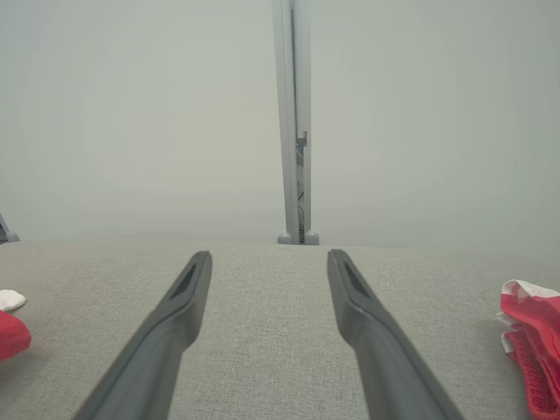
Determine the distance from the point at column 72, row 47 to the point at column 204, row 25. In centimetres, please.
34.0 centimetres

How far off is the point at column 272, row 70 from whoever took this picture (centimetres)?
64.8 centimetres

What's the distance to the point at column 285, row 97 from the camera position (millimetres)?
669 millimetres

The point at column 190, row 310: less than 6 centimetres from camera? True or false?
False

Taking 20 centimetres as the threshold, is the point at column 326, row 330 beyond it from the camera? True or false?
True

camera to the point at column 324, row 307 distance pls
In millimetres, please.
322 millimetres

